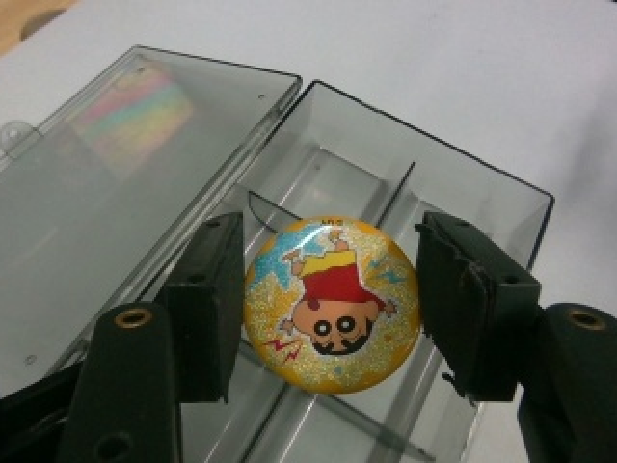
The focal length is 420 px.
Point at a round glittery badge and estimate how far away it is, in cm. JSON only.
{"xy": [330, 282], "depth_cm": 9.1}
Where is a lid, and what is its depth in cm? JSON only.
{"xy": [33, 249], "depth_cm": 20.1}
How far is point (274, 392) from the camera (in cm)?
17.5
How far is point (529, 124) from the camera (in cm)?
26.2
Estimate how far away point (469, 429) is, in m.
0.179
